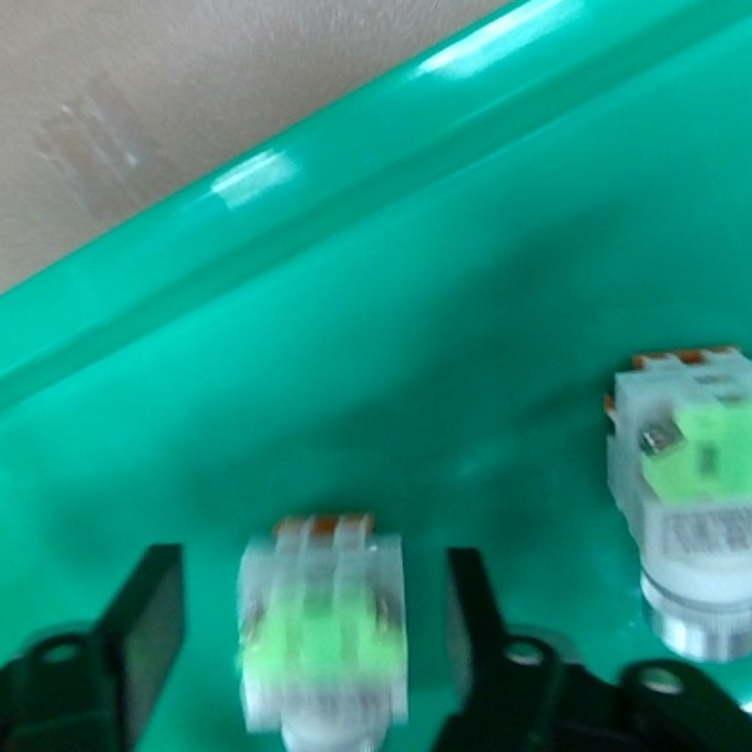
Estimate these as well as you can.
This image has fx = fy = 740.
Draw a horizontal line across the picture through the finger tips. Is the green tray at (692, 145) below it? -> No
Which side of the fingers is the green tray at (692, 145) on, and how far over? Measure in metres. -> Right: 0.078 metres
